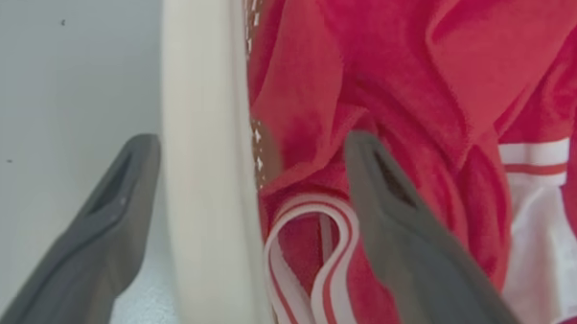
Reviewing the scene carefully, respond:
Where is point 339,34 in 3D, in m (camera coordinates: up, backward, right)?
(0.040, -0.145, 0.016)

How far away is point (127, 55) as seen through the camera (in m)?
0.221

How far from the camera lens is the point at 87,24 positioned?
0.719ft

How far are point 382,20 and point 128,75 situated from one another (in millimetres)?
133

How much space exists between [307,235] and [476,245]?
0.053m

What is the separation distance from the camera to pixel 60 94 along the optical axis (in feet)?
0.712

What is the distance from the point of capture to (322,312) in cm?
14.9

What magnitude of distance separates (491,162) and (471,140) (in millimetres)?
11

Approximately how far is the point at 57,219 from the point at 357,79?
0.156 metres

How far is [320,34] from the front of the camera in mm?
136

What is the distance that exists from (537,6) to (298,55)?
7.7 centimetres

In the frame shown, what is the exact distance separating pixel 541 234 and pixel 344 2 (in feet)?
0.332

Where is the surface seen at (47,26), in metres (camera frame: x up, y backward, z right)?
(0.067, -0.216, -0.119)

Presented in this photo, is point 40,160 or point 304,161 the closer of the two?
point 304,161

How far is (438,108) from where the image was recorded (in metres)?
0.145

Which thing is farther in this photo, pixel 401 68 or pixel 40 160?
pixel 40 160

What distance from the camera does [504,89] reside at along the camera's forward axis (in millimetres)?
142

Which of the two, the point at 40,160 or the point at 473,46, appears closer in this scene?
the point at 473,46

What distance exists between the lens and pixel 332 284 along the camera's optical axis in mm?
147

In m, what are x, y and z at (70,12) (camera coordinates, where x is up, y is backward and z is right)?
(0.074, -0.218, -0.109)

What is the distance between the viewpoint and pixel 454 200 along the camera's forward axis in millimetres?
147
